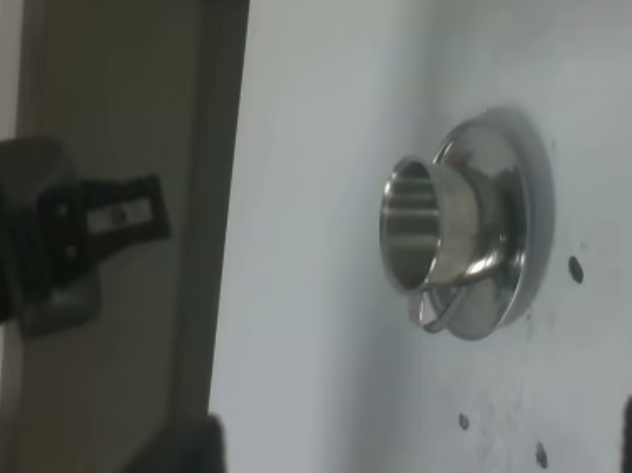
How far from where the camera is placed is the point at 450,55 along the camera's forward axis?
18.95 inches

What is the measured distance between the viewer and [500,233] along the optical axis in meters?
0.398

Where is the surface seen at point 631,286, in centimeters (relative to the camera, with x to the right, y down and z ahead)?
(11.0, 1.8, 34.7)

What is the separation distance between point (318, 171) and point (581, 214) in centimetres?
27.1

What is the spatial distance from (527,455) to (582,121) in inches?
5.27

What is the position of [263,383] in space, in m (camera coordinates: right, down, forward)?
(-0.036, 0.101, 0.698)

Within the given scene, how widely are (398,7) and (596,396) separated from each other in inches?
10.20

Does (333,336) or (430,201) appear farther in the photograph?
(333,336)

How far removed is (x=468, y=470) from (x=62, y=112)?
63.1 centimetres

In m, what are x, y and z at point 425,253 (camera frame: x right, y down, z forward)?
(0.045, 0.007, 0.415)

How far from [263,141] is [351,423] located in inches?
10.07

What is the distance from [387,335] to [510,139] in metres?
0.144

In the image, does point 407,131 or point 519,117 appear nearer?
point 519,117

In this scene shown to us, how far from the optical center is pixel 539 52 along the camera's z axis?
410 mm

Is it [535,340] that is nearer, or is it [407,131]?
[535,340]

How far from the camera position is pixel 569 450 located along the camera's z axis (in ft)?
1.230

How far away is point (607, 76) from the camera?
1.204ft

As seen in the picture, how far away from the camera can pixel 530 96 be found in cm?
41.4

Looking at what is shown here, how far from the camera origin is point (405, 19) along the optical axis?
531 millimetres

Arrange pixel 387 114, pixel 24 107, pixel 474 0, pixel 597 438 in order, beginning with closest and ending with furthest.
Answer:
1. pixel 597 438
2. pixel 474 0
3. pixel 387 114
4. pixel 24 107

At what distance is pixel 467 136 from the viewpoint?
445 millimetres

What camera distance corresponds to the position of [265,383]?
694 mm

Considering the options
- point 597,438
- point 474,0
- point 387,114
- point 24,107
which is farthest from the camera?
point 24,107
